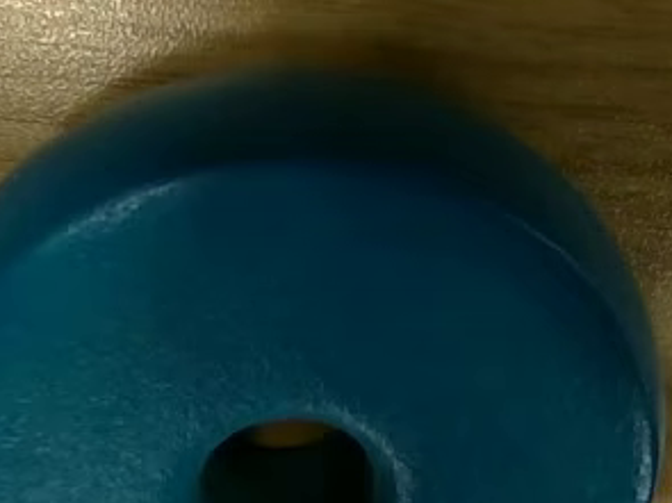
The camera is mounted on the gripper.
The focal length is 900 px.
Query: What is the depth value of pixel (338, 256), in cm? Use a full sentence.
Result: The z-distance from the camera to pixel (338, 256) is 6.5 centimeters.
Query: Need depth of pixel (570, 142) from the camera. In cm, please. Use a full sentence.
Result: The camera is separated from pixel (570, 142) by 8.3 centimeters.
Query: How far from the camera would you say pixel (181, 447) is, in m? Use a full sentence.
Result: From where the picture was taken, pixel (181, 447) is about 0.071 meters away.
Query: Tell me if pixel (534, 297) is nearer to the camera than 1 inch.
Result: No
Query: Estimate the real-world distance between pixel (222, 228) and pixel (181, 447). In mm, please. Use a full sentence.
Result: Pixel (222, 228) and pixel (181, 447) are 19 millimeters apart.
